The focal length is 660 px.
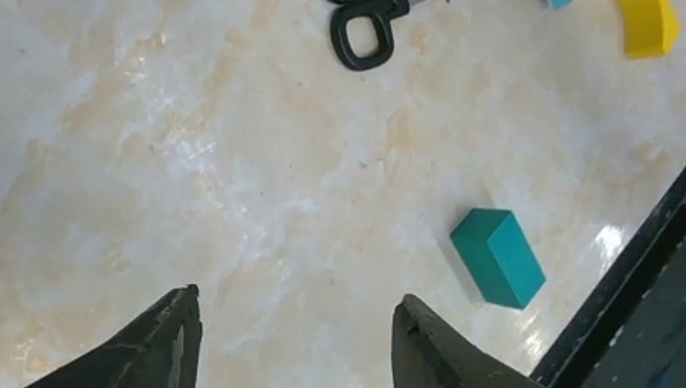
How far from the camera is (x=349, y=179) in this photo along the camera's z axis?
312 millimetres

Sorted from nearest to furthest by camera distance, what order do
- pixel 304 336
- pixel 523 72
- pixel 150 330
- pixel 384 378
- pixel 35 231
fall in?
1. pixel 150 330
2. pixel 35 231
3. pixel 304 336
4. pixel 384 378
5. pixel 523 72

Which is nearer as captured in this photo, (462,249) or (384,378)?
(384,378)

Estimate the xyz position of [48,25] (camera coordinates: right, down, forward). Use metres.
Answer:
(-0.104, -0.060, 0.228)

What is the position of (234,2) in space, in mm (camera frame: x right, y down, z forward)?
(-45, -79, 273)

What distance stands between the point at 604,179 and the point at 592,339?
0.346ft

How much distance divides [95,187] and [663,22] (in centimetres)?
36.3

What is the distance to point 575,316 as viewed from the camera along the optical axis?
431 mm

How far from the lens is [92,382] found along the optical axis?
0.087 meters

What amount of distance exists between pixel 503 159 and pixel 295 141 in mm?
140

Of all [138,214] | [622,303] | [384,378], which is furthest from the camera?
[622,303]

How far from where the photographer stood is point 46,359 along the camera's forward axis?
0.229 m

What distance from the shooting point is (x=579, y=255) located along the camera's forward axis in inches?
16.85

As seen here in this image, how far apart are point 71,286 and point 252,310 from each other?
0.079 m

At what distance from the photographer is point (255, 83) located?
28.0 centimetres

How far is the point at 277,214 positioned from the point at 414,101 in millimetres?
97

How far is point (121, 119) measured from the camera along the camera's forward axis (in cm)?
24.5

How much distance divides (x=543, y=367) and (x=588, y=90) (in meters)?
0.174

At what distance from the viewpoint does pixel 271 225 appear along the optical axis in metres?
0.286

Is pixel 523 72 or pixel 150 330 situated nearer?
pixel 150 330

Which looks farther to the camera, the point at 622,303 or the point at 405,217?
the point at 622,303

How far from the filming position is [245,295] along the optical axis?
28.0cm

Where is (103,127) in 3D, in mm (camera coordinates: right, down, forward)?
(-90, -25, 241)
